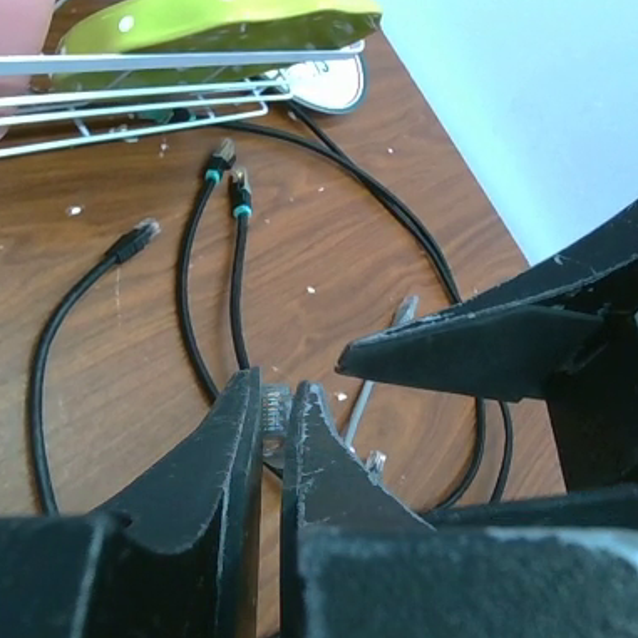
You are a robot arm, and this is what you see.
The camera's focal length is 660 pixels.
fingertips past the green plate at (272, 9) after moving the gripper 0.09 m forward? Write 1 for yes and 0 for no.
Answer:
0
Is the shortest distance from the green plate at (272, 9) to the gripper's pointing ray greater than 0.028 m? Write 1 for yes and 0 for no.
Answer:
0
